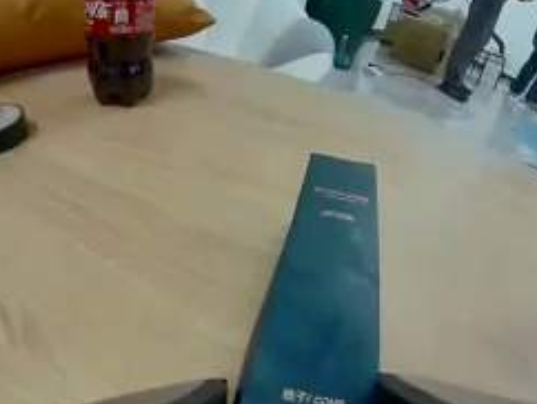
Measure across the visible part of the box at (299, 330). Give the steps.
Actual size ≈ 4.0 cm
Edge pixels: (255, 328), (379, 334)
Size in the image = √((379 − 255)² + (334 − 328)²) = 124 px
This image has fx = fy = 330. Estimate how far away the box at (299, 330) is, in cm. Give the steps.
Depth = focal length × actual size ÷ size in the image = 330 × 4.0 ÷ 124 = 10.6 cm
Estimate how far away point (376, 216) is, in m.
0.138
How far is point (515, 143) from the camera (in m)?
2.059
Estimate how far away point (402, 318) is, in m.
0.173
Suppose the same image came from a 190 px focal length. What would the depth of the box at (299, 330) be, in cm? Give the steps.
Depth = focal length × actual size ÷ size in the image = 190 × 4.0 ÷ 124 = 6.1 cm
